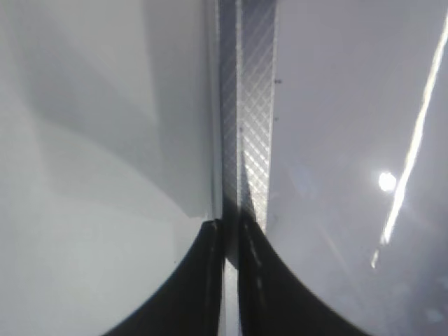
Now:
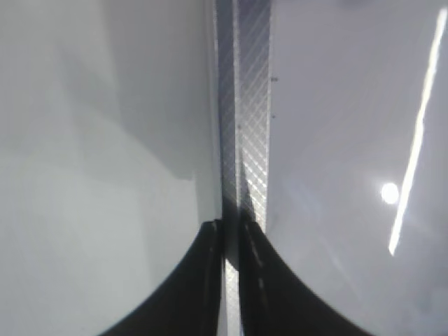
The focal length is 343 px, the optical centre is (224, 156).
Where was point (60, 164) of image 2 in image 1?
[15, 133]
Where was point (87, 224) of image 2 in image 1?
[52, 207]
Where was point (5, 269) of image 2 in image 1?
out of view
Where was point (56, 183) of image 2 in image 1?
[11, 156]
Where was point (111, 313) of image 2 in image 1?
[83, 307]
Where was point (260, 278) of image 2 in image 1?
on the gripper
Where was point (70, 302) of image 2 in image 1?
[34, 294]
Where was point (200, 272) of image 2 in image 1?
on the gripper
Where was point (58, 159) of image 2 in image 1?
[12, 128]
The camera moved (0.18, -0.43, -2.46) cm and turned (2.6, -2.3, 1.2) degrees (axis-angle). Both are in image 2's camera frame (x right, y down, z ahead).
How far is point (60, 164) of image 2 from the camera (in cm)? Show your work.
Same point in image 1: (15, 133)
Lens distortion: small
Without the rotation = (15, 133) rotated by (-2.6, 2.3, -1.2) degrees = (34, 153)
Disparity in x = 34 - 60 = -26 px
Pixels from centre = 34 - 224 = -190 px
Depth = (focal length * move right - pixels from centre * move ahead) / disparity = (343 * 0.18 - (-190) * (-2.46)) / (-26) = (61.74 - 467.4) / (-26) = -405.66 / (-26) = 15.6 cm
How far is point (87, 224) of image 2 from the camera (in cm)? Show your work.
Same point in image 1: (52, 207)
Lens distortion: small
Without the rotation = (52, 207) rotated by (-2.6, 2.3, -1.2) degrees = (69, 225)
Disparity in x = 69 - 87 = -18 px
Pixels from centre = 69 - 224 = -155 px
Depth = (focal length * move right - pixels from centre * move ahead) / disparity = (343 * 0.18 - (-155) * (-2.46)) / (-18) = (61.74 - 381.3) / (-18) = -319.56 / (-18) = 17.8 cm
